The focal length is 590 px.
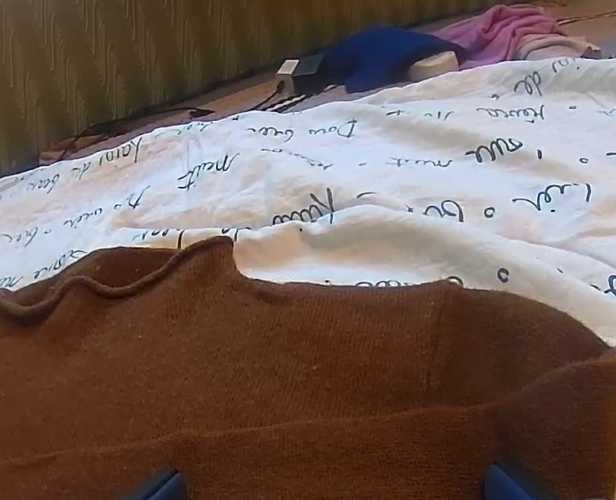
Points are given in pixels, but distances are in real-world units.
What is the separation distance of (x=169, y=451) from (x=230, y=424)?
0.02 m

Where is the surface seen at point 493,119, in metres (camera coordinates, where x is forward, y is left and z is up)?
(0.344, -0.111, 0.082)

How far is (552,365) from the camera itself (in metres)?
0.15

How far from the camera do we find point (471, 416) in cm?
14.6

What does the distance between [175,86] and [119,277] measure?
87.1 centimetres

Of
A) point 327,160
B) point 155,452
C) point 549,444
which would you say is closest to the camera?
point 549,444

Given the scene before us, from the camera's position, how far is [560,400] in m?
0.14

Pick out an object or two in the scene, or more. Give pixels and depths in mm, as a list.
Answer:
- brown knit sweater [266, 395]: 185 mm
- rolled collar [107, 284]: 281 mm
- blue garment [385, 53]: 819 mm

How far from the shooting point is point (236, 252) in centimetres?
28.4

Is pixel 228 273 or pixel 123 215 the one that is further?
pixel 123 215

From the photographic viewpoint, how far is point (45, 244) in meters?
0.37

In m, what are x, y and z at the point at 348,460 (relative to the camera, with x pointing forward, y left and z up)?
(0.145, -0.010, -0.054)

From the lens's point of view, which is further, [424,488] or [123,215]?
[123,215]

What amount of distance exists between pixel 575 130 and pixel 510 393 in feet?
0.71

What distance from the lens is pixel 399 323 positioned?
19.2cm

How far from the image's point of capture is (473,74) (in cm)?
43.1

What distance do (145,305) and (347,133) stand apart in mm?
183

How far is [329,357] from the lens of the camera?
0.19m
